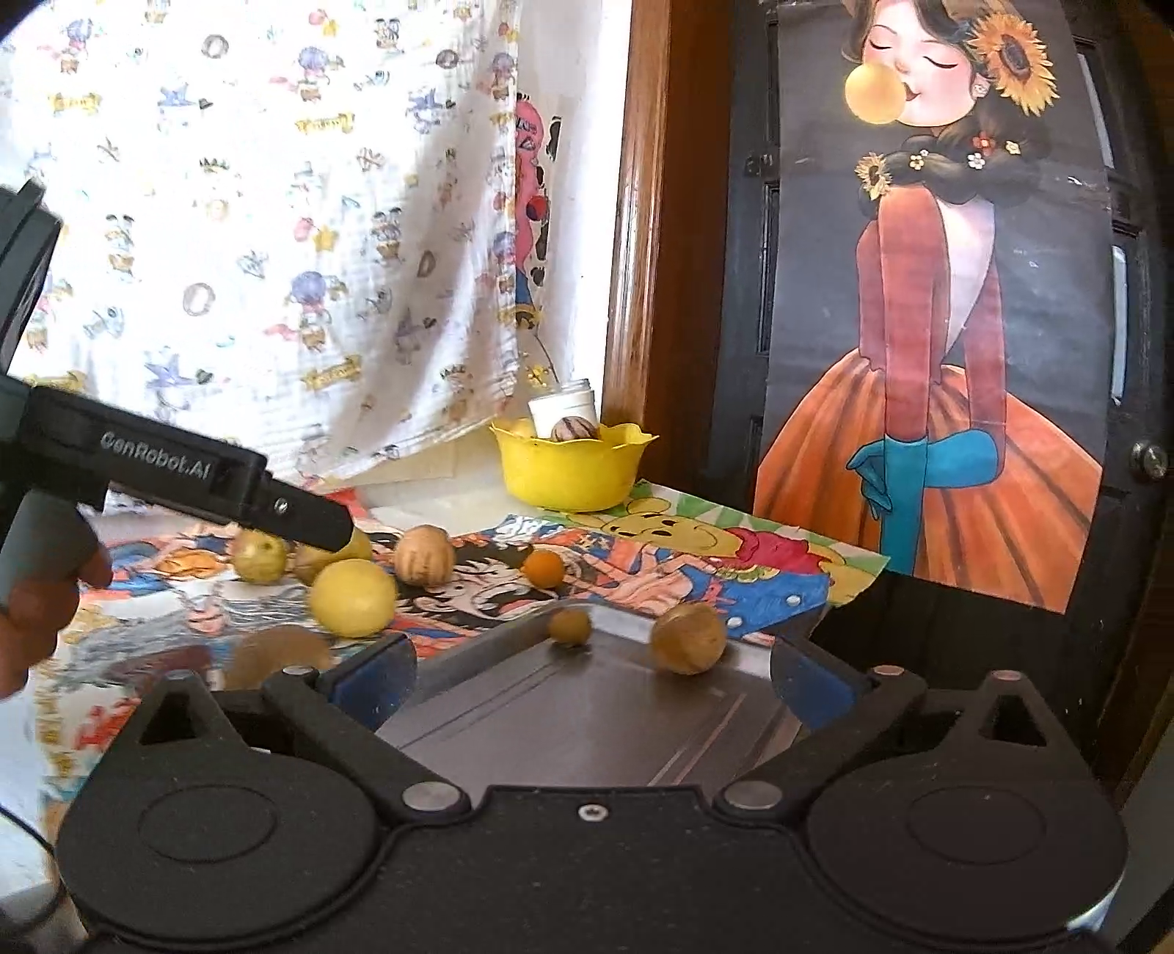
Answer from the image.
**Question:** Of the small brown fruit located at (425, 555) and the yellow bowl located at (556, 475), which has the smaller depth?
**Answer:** small brown fruit

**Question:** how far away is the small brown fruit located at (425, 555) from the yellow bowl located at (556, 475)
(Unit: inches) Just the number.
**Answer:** 9.7

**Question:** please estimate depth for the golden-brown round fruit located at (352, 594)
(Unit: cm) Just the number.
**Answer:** 33.2

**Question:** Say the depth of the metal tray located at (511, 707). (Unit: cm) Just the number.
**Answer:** 29.3

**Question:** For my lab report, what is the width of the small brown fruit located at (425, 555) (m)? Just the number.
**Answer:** 0.052

